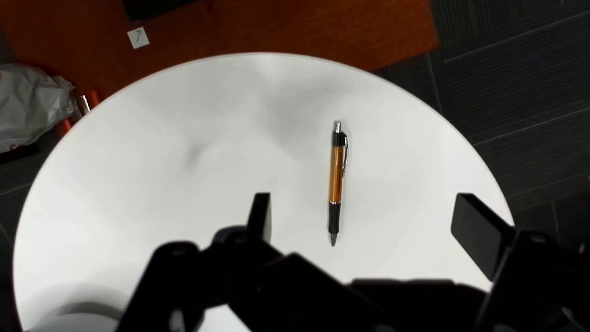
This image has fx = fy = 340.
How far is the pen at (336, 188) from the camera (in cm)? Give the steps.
Real size ~ 13.6 cm
Opposite edges: (332, 245), (341, 128)
Size in the image = sqrt((341 - 332)**2 + (245 - 128)**2) = 117 px
Distance from the camera = focal length * real size / size in the image = 340 * 13.6 / 117 = 39.5 cm
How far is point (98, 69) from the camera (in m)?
1.050
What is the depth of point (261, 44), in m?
1.038
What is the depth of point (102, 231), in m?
0.378
